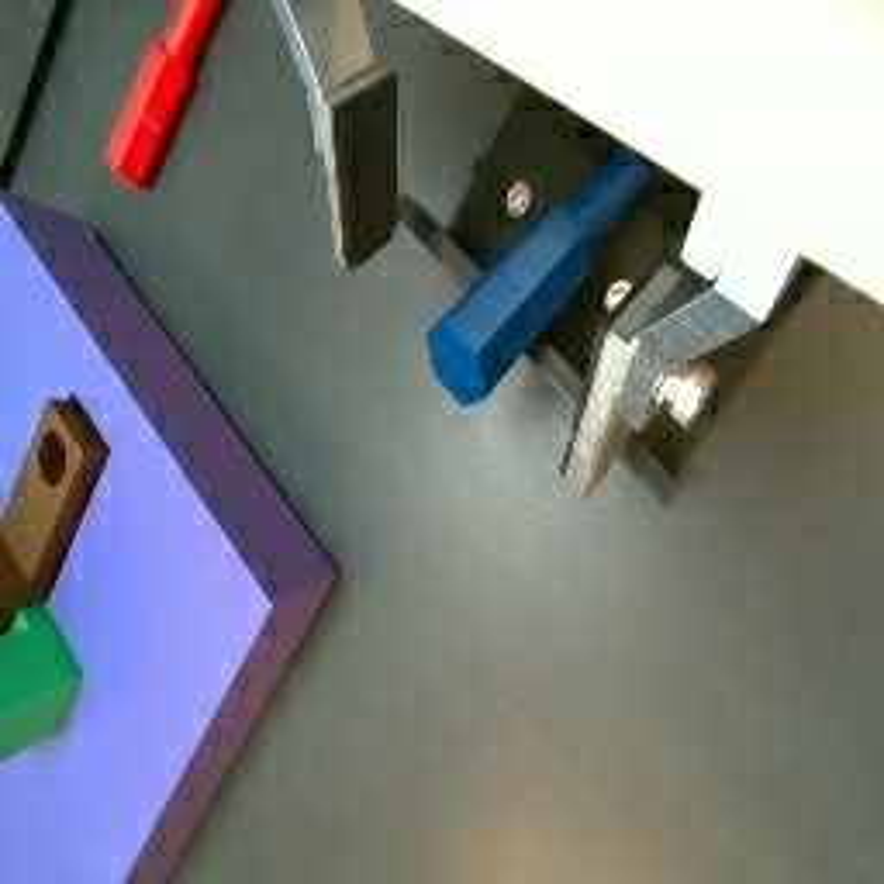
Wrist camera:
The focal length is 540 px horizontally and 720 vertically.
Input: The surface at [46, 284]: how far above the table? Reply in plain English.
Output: Its height is 2.1 inches.
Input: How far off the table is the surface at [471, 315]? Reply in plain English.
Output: Its height is 3.3 inches.
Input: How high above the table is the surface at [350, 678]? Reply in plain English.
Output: It's 0.0 inches up.
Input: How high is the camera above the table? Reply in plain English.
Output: It's 9.0 inches up.
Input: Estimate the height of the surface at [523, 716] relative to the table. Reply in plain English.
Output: Its height is 0.0 inches.
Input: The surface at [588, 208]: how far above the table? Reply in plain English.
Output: It's 1.6 inches up.
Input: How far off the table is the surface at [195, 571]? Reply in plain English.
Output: Its height is 2.1 inches.
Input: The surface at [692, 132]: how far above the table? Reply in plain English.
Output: It's 5.9 inches up.
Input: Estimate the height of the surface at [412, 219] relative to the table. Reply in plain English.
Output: It's 1.9 inches up.
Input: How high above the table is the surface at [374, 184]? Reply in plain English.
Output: It's 3.3 inches up.
